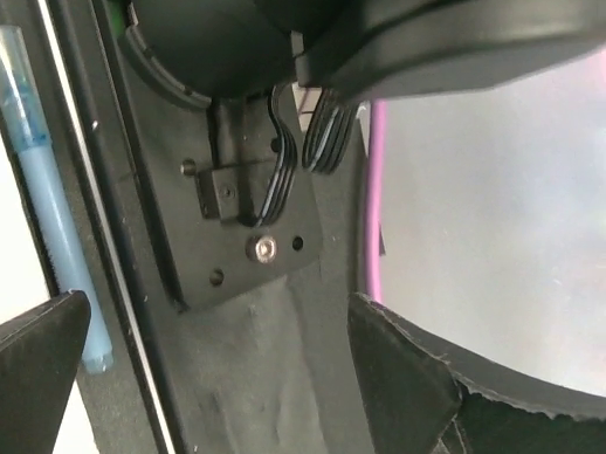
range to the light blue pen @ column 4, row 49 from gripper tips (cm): 10
